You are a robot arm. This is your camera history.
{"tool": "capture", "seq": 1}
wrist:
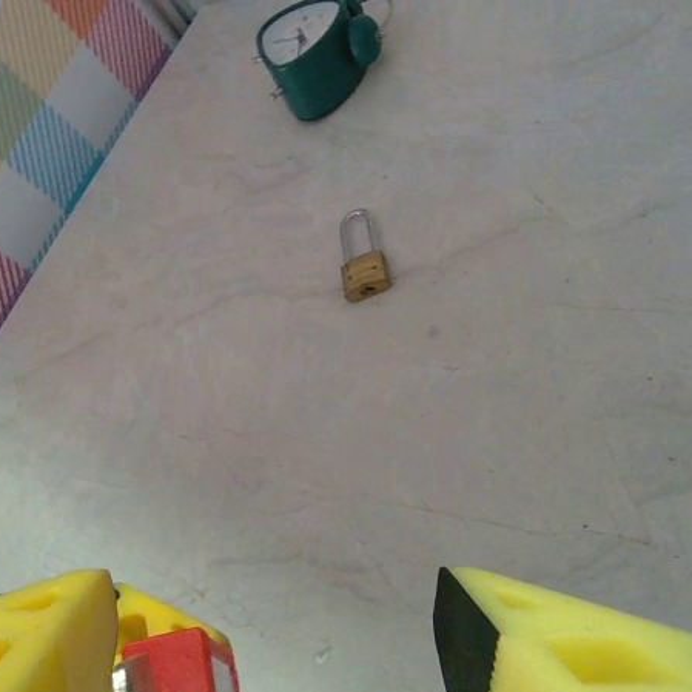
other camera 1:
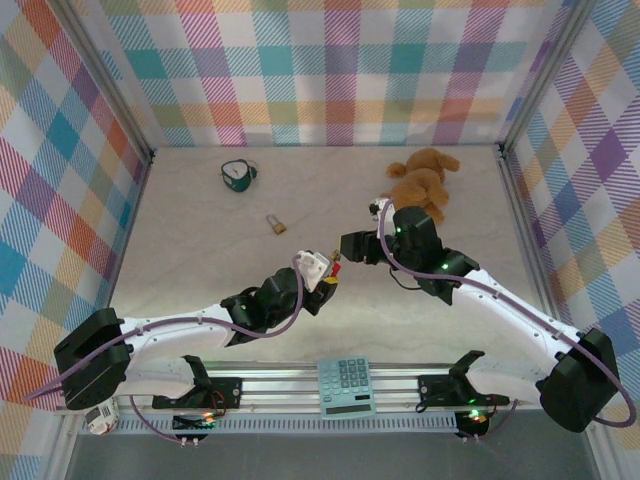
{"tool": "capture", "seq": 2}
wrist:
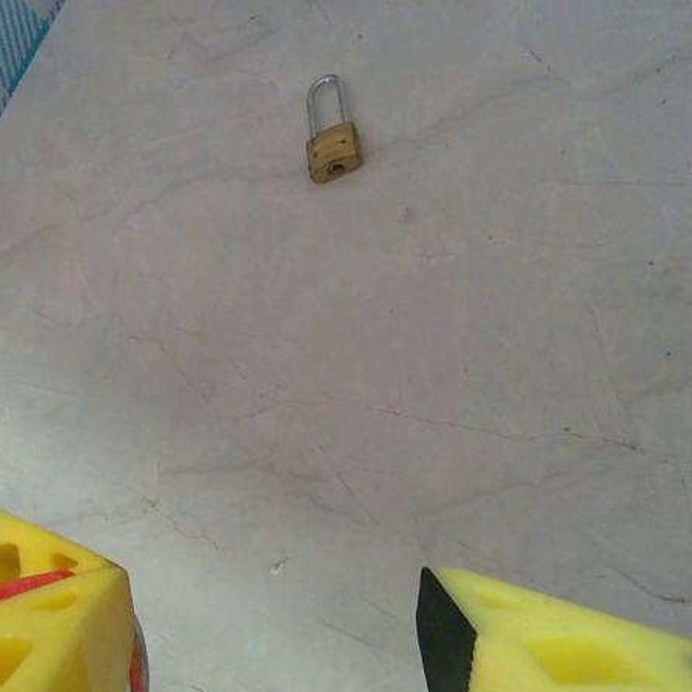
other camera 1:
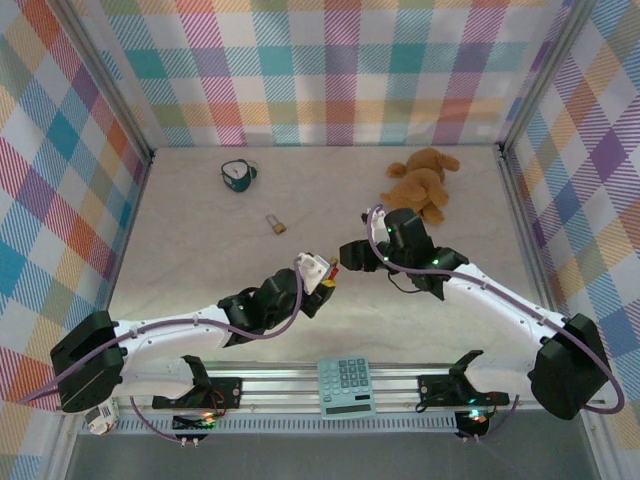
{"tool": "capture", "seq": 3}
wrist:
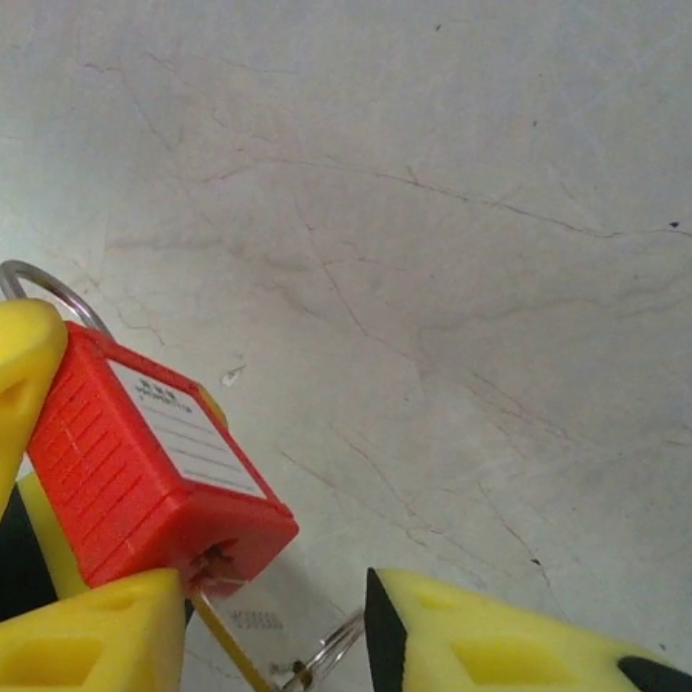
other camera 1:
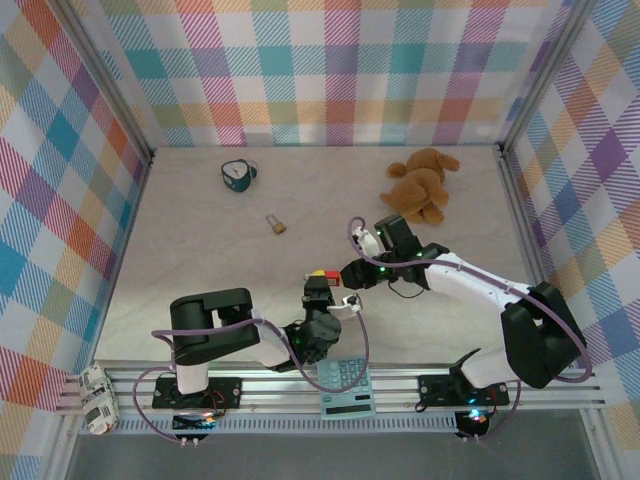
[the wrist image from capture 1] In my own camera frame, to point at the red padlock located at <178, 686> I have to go down.
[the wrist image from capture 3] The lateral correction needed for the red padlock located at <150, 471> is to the left.
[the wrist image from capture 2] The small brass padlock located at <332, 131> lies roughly 30.4 centimeters from the fingertips.
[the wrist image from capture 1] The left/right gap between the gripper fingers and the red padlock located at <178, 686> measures 2.2 centimeters left.
